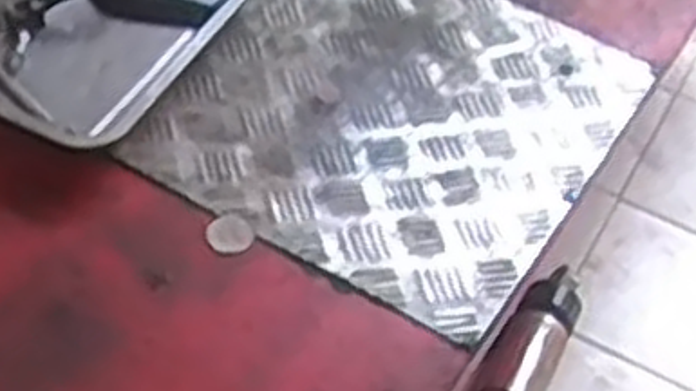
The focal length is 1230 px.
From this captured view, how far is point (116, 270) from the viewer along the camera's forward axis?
3.013ft

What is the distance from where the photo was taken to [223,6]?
3.592 feet

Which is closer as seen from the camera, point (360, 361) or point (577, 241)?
point (360, 361)

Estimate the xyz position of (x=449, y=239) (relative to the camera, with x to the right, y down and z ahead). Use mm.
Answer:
(81, 36, 985)

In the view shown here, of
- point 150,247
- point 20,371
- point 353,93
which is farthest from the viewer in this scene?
point 353,93

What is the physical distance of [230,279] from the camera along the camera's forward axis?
92.9 centimetres

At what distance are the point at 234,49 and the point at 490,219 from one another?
27.7 centimetres

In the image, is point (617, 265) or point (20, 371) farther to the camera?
point (617, 265)

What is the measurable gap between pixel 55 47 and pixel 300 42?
0.218 metres

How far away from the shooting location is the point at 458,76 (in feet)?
3.646

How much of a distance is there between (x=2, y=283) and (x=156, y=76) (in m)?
0.231

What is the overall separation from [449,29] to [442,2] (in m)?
0.040

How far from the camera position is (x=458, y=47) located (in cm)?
113.6

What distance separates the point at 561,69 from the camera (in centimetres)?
111.9

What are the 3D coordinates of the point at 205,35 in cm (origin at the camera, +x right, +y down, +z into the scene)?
(-12.5, -13.9, 106.8)

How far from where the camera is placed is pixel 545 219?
101.5 cm

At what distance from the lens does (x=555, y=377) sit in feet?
3.697

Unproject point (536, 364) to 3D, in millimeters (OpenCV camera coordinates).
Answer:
(163, 147, 1069)

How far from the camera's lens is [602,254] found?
123.2 cm

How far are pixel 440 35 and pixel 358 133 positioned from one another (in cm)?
15.1

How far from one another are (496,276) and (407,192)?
0.103m

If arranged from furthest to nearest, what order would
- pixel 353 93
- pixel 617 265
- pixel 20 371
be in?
pixel 617 265, pixel 353 93, pixel 20 371

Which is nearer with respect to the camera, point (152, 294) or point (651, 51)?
point (152, 294)
